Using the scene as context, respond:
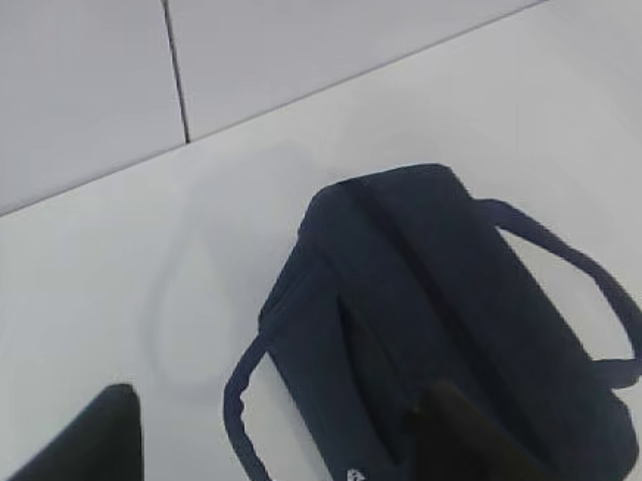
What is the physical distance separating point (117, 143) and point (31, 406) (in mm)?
214

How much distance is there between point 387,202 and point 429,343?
0.319 ft

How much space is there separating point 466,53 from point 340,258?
377 millimetres

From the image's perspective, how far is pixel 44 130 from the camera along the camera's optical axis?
20.45 inches

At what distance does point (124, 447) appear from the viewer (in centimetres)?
10.2

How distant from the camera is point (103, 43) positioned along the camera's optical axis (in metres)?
0.475

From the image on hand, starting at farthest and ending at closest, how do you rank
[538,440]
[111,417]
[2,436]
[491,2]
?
[491,2], [2,436], [538,440], [111,417]

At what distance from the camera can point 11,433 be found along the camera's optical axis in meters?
0.510

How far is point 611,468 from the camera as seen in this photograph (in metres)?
0.336

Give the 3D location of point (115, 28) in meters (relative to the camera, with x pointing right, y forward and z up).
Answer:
(-0.135, 0.469, 0.139)

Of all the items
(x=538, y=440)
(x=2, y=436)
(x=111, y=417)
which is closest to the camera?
(x=111, y=417)

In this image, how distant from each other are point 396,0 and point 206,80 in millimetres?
172

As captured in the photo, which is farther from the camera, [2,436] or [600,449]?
[2,436]

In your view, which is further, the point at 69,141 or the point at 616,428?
the point at 69,141

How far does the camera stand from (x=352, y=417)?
437 millimetres

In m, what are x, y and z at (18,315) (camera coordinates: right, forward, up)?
(-0.236, 0.551, -0.059)

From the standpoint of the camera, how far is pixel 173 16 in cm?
48.6

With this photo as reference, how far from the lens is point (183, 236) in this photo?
0.593 metres

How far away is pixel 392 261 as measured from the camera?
0.393 metres

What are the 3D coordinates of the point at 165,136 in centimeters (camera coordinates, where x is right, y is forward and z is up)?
(-13.1, 60.2, 8.8)

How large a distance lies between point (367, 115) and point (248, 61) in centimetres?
13.9

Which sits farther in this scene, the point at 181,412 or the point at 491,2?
the point at 491,2
